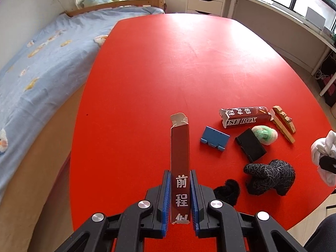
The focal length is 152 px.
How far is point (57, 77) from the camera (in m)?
0.338
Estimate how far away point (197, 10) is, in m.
1.020
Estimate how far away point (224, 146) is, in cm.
17.8
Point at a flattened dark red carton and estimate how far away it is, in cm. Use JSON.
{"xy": [179, 159], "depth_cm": 11.6}
